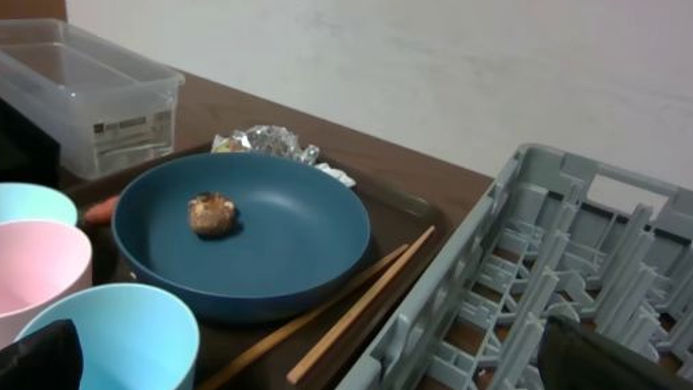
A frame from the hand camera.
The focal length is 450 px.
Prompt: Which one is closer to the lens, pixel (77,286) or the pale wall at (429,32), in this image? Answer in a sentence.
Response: Weighing pixel (77,286) against the pale wall at (429,32) for camera distance, the nearer is pixel (77,286).

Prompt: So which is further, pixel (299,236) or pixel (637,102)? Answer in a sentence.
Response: Comparing how far pixel (299,236) and pixel (637,102) are from the camera, the farther is pixel (637,102).

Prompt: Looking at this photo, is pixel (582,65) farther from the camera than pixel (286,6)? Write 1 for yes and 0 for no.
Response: 0

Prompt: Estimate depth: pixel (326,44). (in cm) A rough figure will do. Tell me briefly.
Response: The camera sees pixel (326,44) at a depth of 66 centimeters.

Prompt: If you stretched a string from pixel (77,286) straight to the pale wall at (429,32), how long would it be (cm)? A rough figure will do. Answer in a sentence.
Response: The distance of pixel (77,286) from the pale wall at (429,32) is about 52 centimeters.

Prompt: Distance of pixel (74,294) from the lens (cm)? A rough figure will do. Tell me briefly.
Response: In camera coordinates, pixel (74,294) has a depth of 20 centimeters.

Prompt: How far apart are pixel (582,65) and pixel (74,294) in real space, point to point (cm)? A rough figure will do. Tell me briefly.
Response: Pixel (582,65) and pixel (74,294) sit about 55 centimeters from each other.

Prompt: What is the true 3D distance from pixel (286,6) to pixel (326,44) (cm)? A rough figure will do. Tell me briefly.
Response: Straight-line distance, pixel (286,6) to pixel (326,44): 9 centimeters.

